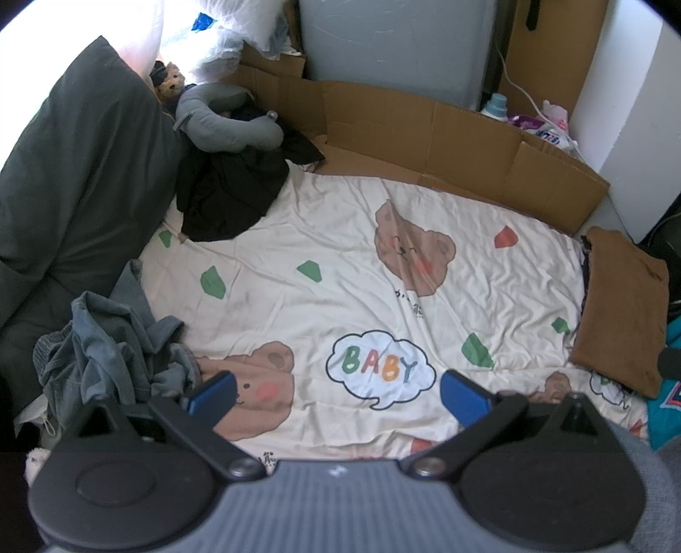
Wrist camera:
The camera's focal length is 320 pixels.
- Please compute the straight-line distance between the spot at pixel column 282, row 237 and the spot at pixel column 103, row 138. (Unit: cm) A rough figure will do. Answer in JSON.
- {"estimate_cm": 47}
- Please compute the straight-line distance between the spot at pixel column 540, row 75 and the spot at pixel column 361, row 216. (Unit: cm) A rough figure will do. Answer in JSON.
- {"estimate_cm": 71}
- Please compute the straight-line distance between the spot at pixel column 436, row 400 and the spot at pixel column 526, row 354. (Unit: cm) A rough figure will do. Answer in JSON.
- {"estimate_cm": 21}
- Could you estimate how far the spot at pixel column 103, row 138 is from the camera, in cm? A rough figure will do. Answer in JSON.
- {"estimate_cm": 46}
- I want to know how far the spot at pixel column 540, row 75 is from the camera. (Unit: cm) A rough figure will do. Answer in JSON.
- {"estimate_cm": 63}
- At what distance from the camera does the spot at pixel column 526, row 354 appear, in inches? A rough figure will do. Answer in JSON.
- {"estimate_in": 20}
